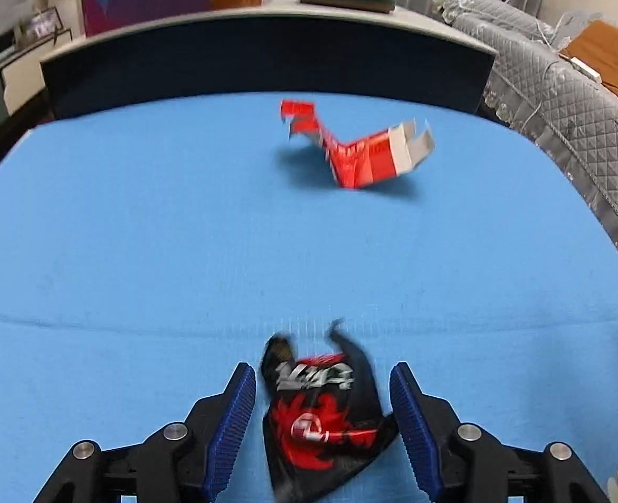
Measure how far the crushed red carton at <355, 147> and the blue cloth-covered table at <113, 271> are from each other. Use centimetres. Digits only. 19.4
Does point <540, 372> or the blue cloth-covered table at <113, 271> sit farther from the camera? blue cloth-covered table at <113, 271>
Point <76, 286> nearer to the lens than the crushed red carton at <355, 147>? Yes.
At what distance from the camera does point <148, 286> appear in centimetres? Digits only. 16.3
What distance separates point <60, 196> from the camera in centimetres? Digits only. 21.2
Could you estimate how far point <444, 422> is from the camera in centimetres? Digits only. 7.6
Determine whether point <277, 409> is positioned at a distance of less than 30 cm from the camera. Yes.
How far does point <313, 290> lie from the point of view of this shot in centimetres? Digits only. 16.9
